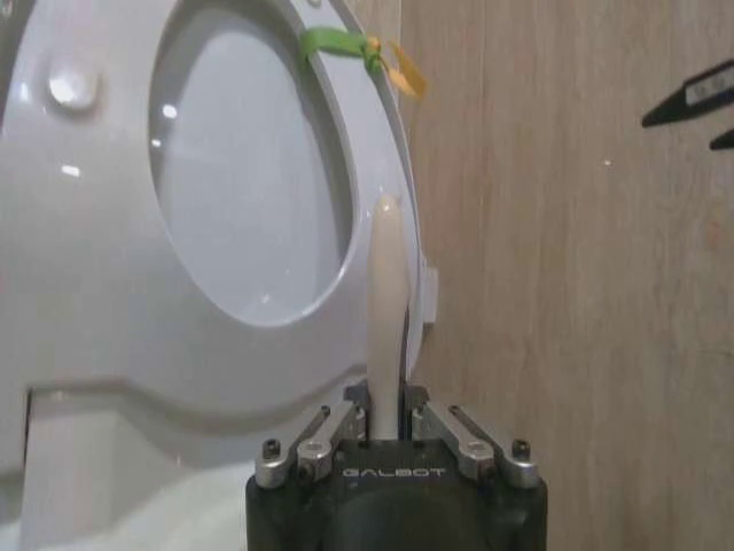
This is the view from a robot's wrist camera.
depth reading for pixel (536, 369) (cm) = 64.4
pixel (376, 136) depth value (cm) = 47.0
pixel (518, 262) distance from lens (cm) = 67.8
